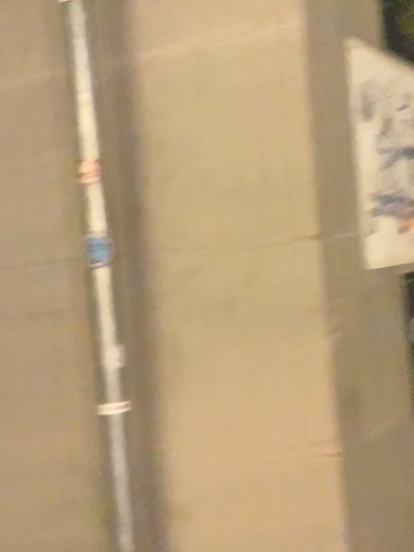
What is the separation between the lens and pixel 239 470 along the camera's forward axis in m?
1.56

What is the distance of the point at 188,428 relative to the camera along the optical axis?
1591 millimetres

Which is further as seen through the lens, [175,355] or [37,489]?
[37,489]

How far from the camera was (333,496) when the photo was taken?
1.52 metres

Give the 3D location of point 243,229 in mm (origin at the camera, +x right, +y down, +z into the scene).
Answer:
(81, -104, 1537)

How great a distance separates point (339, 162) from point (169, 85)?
0.47 metres

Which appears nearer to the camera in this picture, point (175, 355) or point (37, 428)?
point (175, 355)

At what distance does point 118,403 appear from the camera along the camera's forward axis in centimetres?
169

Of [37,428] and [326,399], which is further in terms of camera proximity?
[37,428]

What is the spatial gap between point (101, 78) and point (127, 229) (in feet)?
1.17

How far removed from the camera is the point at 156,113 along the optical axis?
158 cm

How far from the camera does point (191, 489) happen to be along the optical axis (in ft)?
5.23

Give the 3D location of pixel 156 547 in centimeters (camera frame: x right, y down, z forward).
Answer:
(-12, 63, 165)

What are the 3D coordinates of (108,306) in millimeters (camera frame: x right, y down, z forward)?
(-238, 73, 1683)

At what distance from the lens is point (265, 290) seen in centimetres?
153

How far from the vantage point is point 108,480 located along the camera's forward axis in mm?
1733

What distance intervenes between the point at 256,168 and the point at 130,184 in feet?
1.00

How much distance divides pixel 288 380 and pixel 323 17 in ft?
2.83

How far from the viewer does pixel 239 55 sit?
151 cm

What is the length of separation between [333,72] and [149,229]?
0.60 meters

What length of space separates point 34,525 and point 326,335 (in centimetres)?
87
